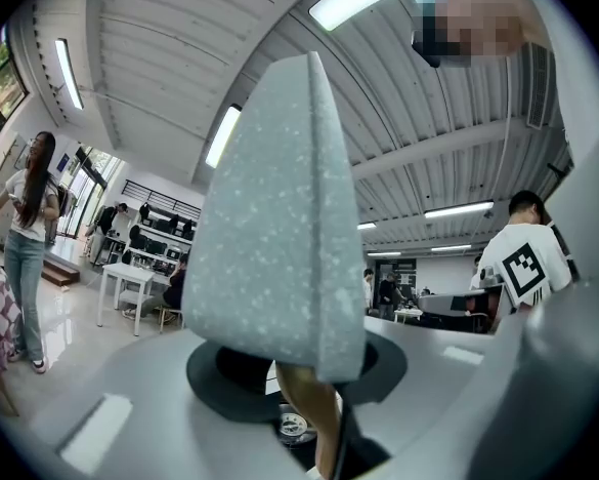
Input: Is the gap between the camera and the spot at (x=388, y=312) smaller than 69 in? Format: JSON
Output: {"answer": false}
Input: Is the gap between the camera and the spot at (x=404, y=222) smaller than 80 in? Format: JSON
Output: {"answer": false}
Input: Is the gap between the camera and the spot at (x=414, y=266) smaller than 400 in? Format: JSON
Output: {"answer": true}
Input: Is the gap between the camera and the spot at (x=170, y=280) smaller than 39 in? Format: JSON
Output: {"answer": false}
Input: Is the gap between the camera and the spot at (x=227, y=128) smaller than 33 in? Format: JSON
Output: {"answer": false}
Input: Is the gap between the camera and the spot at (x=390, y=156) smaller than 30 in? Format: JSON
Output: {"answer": false}
